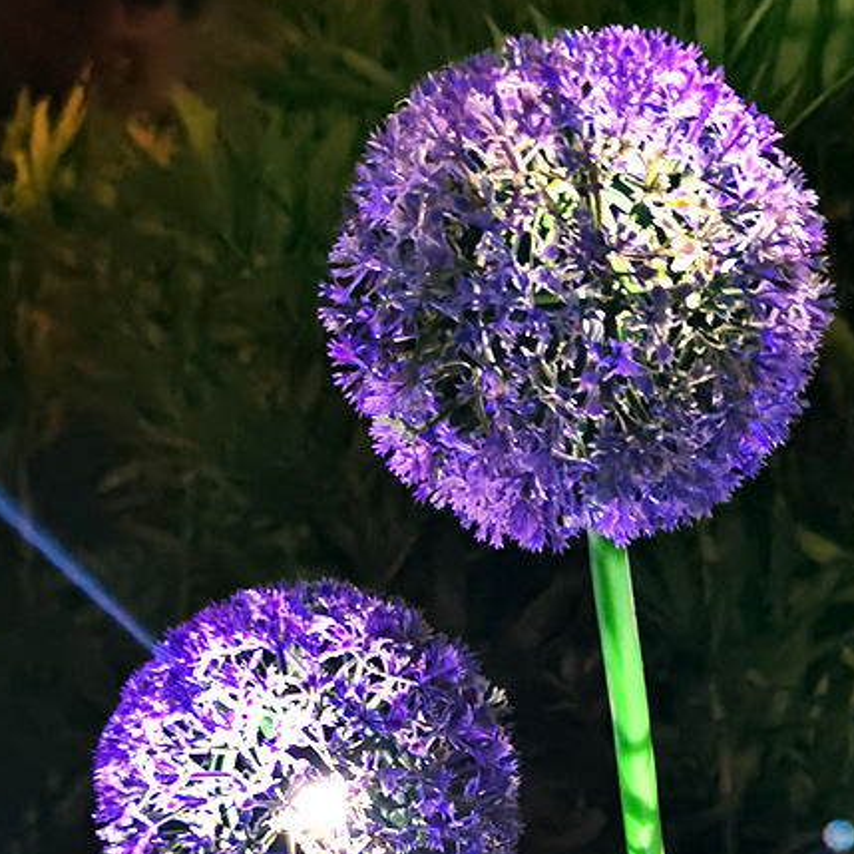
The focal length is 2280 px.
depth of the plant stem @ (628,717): 34.2 in
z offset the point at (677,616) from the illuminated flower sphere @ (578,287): 8.5 in
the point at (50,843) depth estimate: 40.0 in
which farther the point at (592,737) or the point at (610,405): the point at (592,737)
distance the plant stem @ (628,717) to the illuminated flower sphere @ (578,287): 7.0 in
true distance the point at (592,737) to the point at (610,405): 9.7 in
